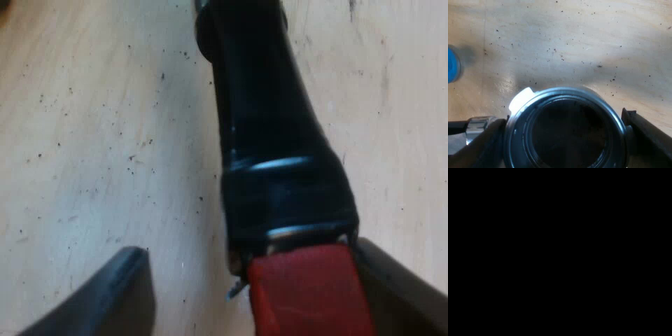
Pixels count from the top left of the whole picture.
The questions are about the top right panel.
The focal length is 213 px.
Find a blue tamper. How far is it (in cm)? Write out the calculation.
Location: (451, 64)
Endpoints: (454, 52), (454, 81)
Apparent size = 81 - 52 = 29 px
Real size ≈ 3.8 cm
Distance = focal length · real size / apparent size = 213 · 3.8 / 29 = 27.9 cm
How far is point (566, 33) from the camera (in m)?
0.229
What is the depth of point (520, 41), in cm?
25.0
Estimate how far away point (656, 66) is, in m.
0.203
